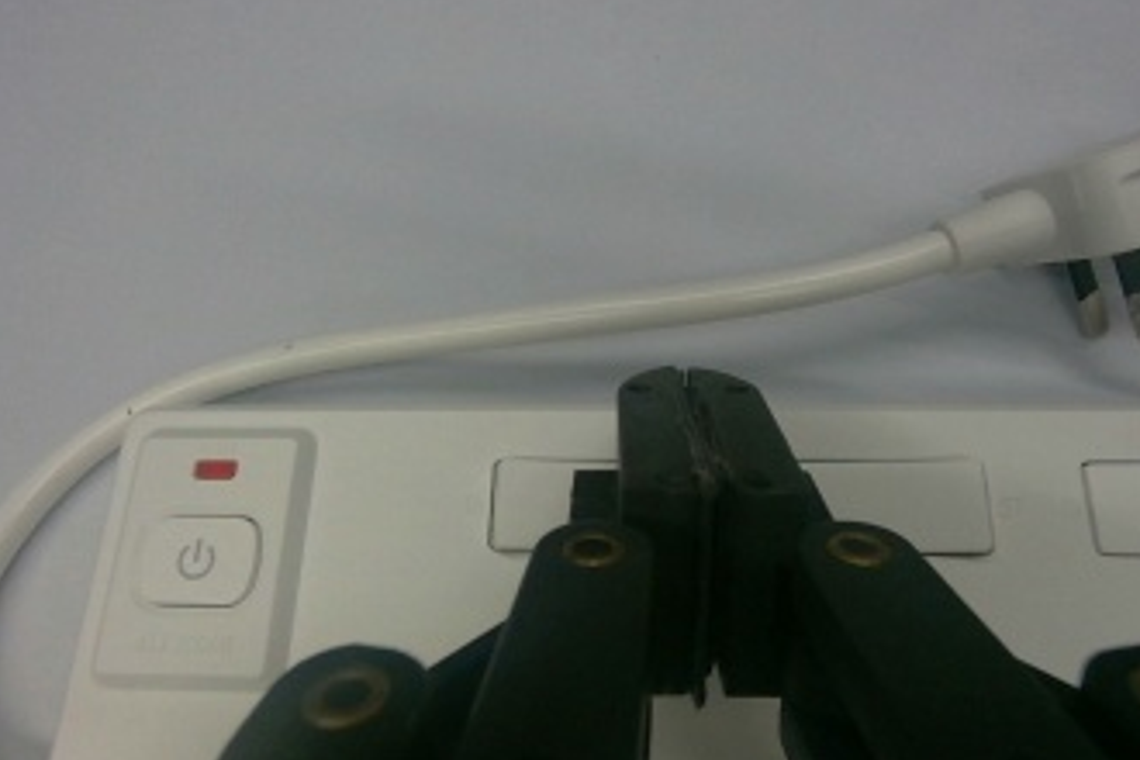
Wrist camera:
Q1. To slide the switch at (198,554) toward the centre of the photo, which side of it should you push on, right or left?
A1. left

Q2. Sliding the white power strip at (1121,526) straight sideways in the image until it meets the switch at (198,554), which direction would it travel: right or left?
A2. left

